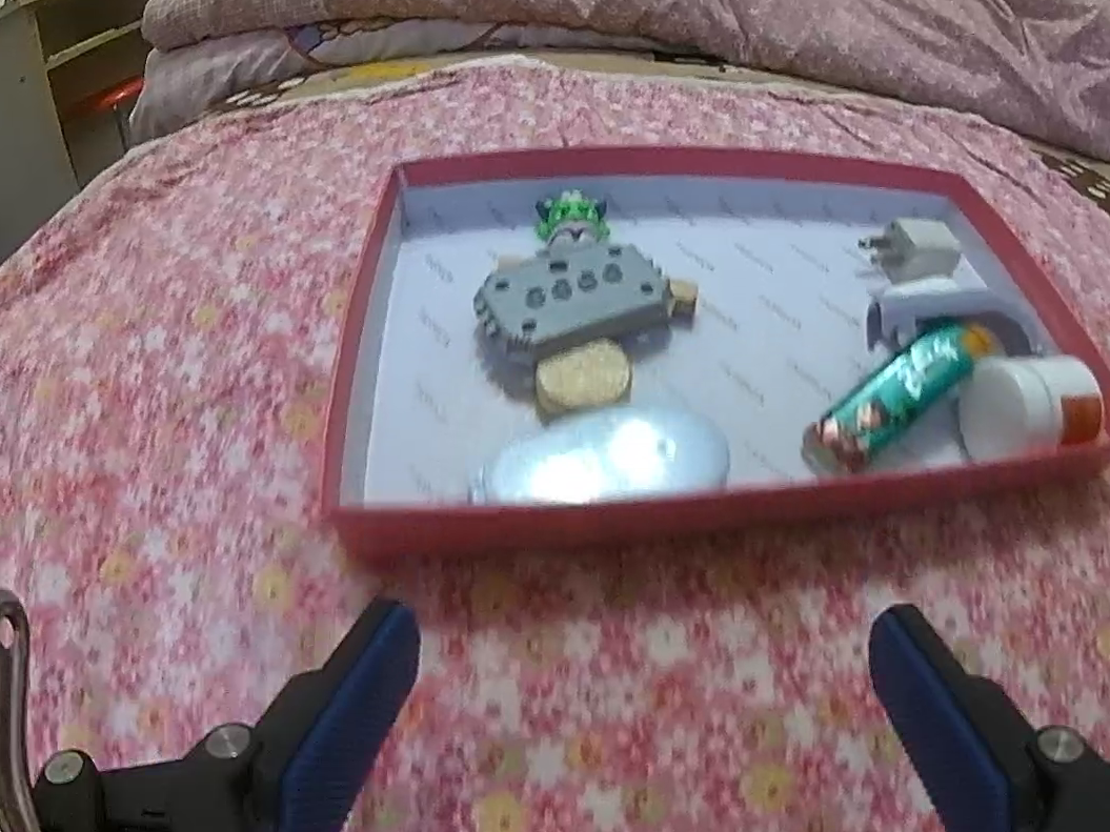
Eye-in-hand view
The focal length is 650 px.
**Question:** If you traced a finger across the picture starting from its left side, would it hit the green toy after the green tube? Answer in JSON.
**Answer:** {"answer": "no"}

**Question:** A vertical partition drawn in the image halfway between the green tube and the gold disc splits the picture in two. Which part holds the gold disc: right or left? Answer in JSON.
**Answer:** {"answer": "left"}

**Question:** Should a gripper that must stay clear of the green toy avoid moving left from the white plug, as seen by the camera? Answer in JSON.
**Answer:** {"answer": "yes"}

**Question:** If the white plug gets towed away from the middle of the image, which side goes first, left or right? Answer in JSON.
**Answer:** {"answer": "right"}

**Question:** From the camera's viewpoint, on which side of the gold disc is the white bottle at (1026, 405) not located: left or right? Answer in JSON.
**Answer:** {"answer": "left"}

